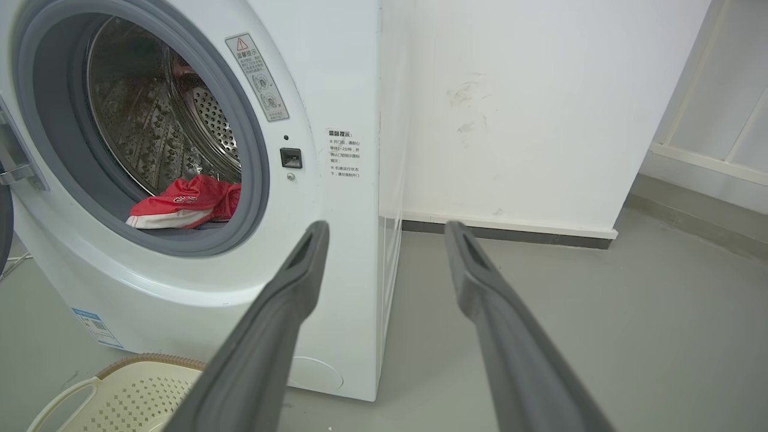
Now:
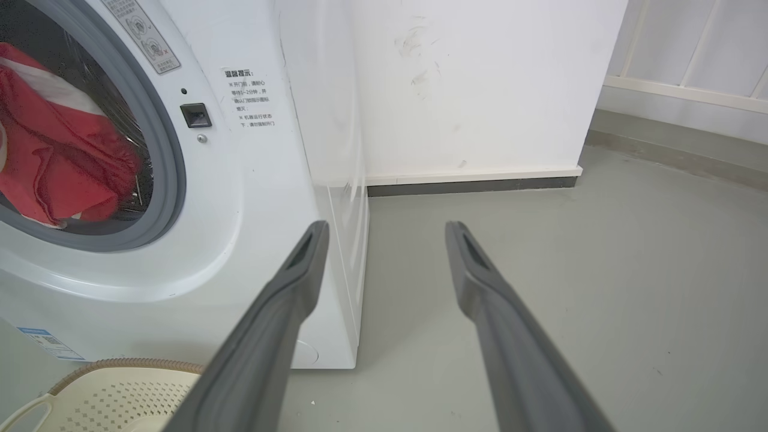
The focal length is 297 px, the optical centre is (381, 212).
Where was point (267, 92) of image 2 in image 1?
[359, 151]
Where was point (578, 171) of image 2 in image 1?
[613, 235]
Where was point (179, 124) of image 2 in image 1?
[274, 162]
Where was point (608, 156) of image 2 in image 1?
[645, 222]
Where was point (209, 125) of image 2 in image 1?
[299, 166]
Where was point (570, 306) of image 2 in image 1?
[595, 372]
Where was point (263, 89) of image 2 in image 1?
[356, 148]
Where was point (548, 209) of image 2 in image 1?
[579, 268]
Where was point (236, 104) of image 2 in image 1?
[331, 157]
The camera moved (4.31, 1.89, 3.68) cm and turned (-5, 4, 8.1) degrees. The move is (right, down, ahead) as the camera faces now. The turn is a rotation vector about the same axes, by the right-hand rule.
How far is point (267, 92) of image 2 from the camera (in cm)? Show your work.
Match in image 1: (359, 151)
Lens distortion: small
Corrected for the turn = (359, 151) rotated by (5, -4, -8.1) degrees = (327, 128)
Shift in x = 327 - 267 = 60 px
Pixels from centre = 327 - 381 = -54 px
Depth = (focal length * move right - pixels from centre * move ahead) / shift = (297 * 4.31 - (-54) * 3.68) / 60 = (1280.07 - (-198.72)) / 60 = 1478.79 / 60 = 24.6 cm
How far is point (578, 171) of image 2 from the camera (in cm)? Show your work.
Match in image 1: (613, 235)
Lens distortion: small
Corrected for the turn = (613, 235) rotated by (5, -4, -8.1) degrees = (581, 179)
Shift in y = 179 - 171 = 8 px, too small to triangulate
Estimated depth ≈ 91.4 cm
